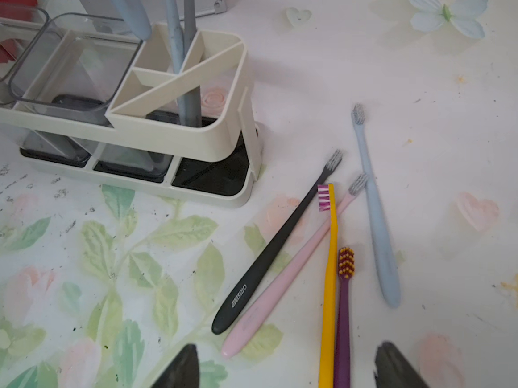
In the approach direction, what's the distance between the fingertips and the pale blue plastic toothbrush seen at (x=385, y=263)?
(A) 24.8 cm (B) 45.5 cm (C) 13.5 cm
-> (C) 13.5 cm
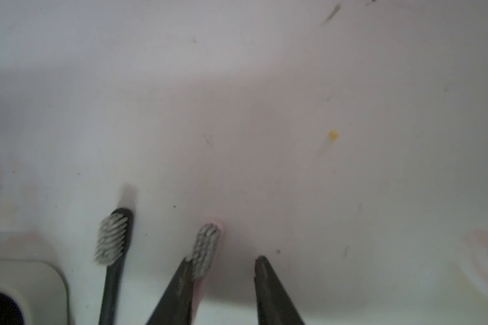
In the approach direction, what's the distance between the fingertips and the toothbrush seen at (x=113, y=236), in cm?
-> 1.3 cm
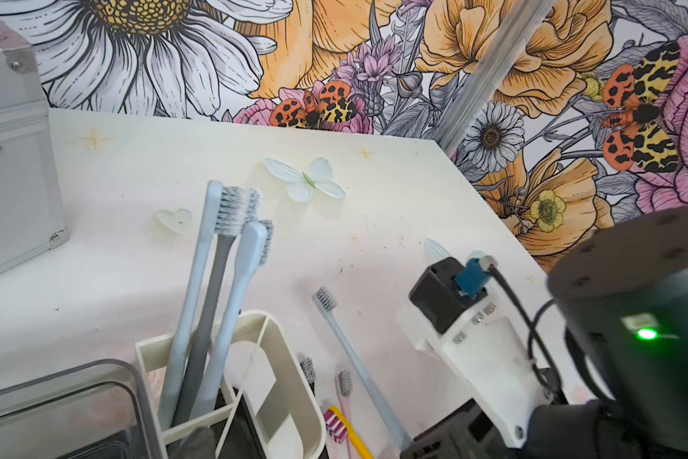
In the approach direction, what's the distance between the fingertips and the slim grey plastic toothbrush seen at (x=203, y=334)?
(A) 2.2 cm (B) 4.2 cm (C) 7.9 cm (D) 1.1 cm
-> (C) 7.9 cm
